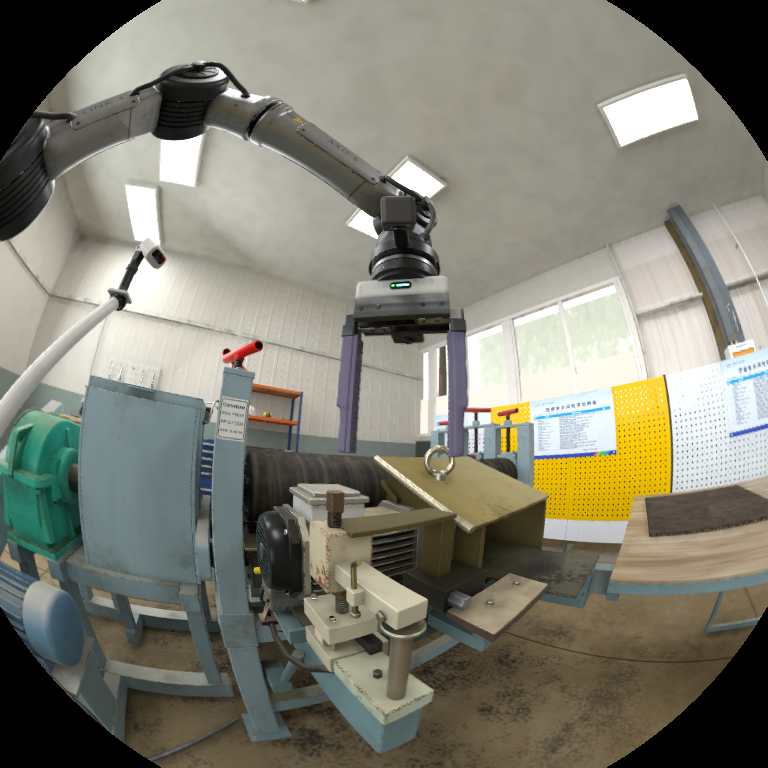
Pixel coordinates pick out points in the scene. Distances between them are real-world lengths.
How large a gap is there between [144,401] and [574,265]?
479.9cm

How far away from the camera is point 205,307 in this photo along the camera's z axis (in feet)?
11.081

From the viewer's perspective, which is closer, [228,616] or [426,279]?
[426,279]

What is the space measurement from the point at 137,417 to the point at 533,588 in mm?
997

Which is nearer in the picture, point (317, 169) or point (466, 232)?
point (317, 169)

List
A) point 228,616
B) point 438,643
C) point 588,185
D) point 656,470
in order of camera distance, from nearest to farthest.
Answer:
point 228,616 → point 438,643 → point 656,470 → point 588,185

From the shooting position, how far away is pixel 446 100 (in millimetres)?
1335

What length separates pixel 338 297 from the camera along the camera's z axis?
4.849m

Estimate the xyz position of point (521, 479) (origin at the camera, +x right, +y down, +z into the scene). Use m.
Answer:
(0.725, 0.503, 1.220)

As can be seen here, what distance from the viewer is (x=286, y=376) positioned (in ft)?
13.207

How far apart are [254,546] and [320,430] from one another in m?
3.828

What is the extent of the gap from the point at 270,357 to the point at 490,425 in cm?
349.7

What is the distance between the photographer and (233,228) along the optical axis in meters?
2.910

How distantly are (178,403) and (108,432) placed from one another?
0.256 meters

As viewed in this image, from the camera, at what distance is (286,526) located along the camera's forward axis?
34.7cm

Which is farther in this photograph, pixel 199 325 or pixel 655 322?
pixel 199 325

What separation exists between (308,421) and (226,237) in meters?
3.161

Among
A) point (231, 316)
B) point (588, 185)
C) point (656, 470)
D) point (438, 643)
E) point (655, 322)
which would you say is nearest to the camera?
point (438, 643)

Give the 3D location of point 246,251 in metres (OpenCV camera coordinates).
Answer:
(-2.139, -2.062, 3.429)

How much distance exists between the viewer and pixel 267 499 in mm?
557

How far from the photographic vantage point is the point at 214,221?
2705mm

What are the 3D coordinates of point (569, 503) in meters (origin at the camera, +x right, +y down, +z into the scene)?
(1.738, 1.120, 1.909)

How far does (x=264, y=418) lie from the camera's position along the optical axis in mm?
3291
